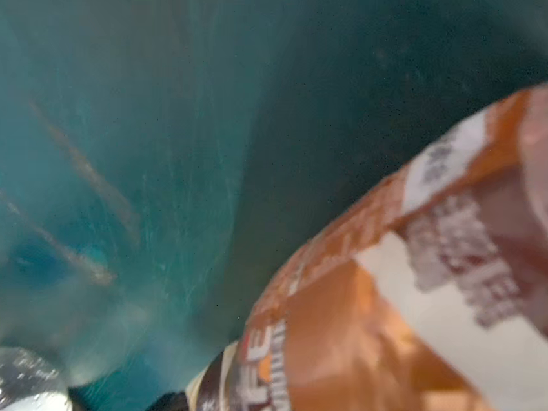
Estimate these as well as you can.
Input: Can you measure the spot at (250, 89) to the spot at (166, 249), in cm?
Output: 7.3
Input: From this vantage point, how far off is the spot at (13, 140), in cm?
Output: 17.4
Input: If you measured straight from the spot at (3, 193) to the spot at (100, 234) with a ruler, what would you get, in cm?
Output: 4.3
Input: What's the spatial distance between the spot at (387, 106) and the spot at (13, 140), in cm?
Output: 13.6
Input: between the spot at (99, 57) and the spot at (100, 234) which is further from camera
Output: spot at (100, 234)
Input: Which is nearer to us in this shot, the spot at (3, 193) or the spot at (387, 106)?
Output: spot at (387, 106)
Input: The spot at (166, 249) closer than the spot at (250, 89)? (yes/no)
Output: No.
